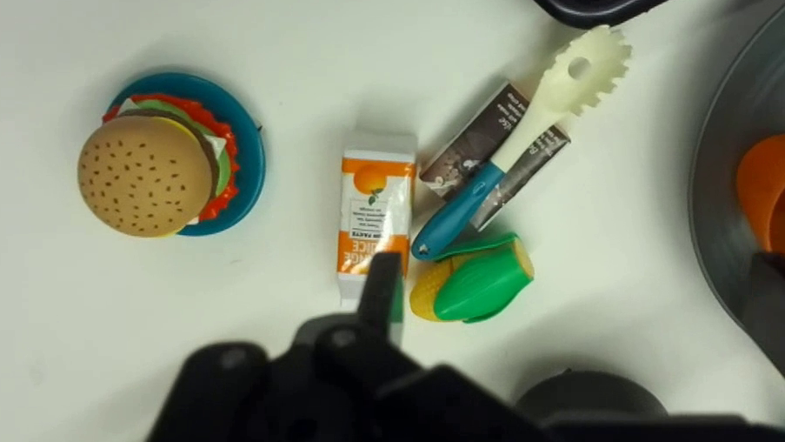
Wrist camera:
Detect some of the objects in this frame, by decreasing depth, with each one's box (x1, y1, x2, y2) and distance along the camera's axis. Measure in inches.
black round object: [516, 370, 667, 425]; 15.0 in
teal plate: [108, 72, 266, 237]; 14.7 in
orange juice carton: [337, 132, 416, 310]; 13.1 in
toy hamburger: [77, 73, 264, 238]; 12.6 in

